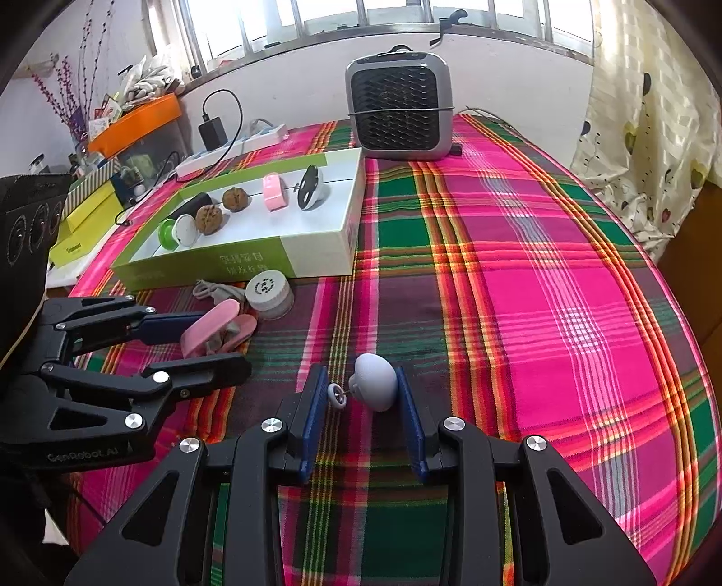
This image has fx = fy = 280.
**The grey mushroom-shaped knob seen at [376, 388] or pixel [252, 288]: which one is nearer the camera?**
The nearer one is the grey mushroom-shaped knob seen at [376, 388].

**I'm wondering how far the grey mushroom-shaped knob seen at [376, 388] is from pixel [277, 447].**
About 0.046 m apart.

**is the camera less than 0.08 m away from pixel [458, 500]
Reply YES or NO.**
YES

